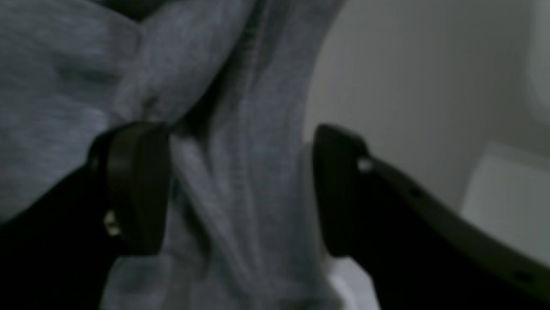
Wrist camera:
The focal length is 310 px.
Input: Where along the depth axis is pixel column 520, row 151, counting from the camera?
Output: 4.3 inches
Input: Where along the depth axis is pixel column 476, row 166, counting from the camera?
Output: 4.5 inches
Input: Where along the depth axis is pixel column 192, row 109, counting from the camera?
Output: 4.7 inches
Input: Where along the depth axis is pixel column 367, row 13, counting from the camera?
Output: 4.4 inches
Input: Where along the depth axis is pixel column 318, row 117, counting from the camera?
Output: 4.5 inches
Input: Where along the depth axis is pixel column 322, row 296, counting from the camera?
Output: 5.3 inches
